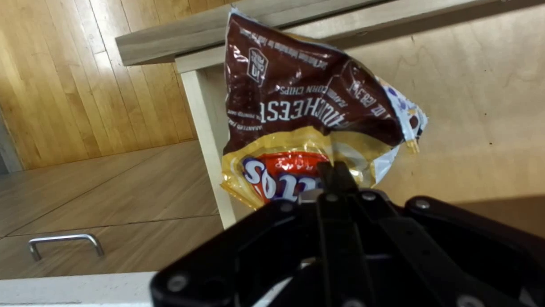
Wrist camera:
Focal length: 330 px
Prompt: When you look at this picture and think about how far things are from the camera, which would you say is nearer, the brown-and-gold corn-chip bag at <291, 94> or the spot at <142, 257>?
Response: That would be the brown-and-gold corn-chip bag at <291, 94>.

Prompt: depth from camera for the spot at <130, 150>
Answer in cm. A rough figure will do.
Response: Roughly 119 centimetres from the viewpoint.

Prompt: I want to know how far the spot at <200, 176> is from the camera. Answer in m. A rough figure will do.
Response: 0.65 metres, roughly.

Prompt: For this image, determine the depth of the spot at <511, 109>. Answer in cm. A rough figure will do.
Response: 27 centimetres or so.

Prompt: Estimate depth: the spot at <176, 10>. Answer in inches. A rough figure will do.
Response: 40 inches or so.

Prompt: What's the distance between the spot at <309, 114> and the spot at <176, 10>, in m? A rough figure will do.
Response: 1.01 metres or so.

